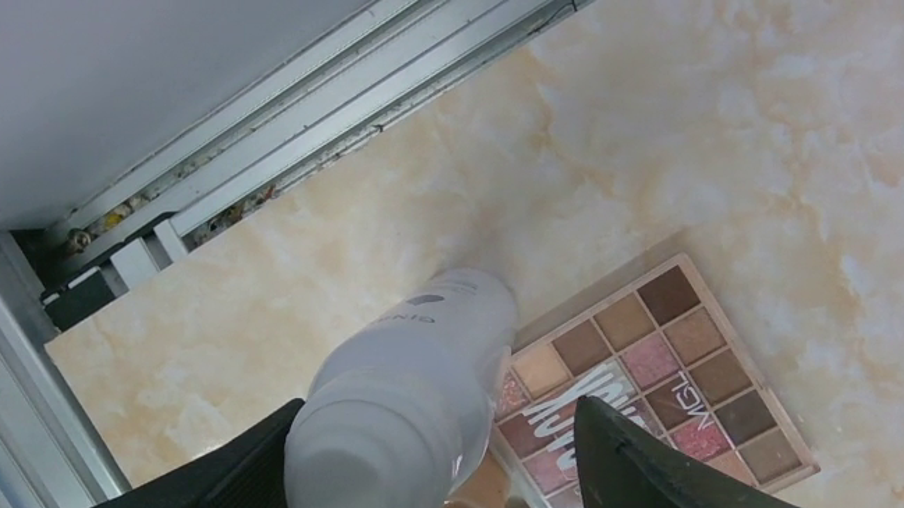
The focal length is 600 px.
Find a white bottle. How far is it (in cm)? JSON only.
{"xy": [386, 441], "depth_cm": 10.9}
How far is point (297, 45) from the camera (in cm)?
27.6
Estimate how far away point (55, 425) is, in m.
0.302
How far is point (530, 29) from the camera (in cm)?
23.3
